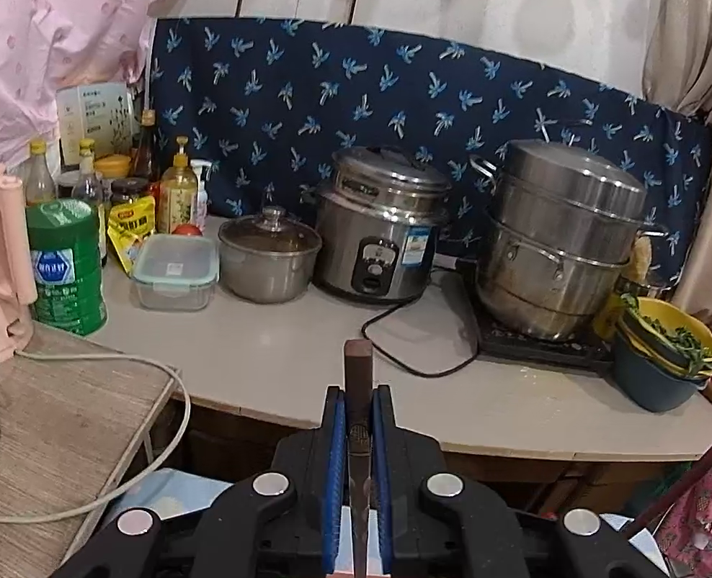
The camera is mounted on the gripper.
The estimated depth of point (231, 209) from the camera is 110.0 centimeters.
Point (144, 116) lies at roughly 80.2 centimeters from the camera.
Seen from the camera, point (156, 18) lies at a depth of 84.7 centimeters.
